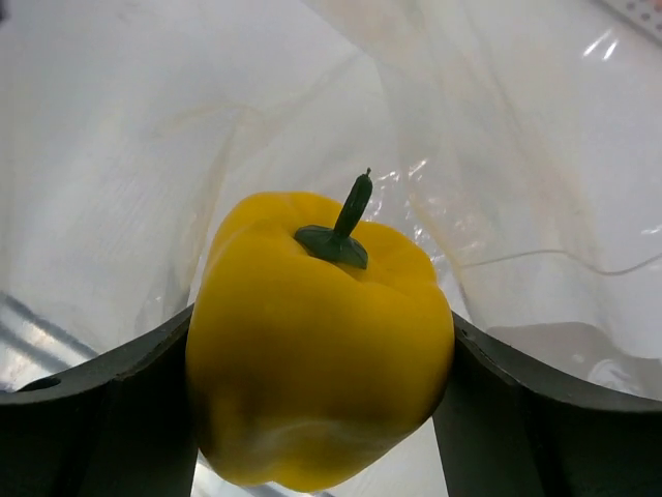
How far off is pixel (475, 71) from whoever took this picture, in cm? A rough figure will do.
26 centimeters or so.

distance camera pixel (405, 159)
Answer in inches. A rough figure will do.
10 inches from the camera.

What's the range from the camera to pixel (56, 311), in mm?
Somewhere near 251 millimeters.

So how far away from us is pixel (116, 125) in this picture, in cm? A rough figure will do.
Somewhere near 25 centimeters.

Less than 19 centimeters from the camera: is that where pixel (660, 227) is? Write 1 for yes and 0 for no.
0

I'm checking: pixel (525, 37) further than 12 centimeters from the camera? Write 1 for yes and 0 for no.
1

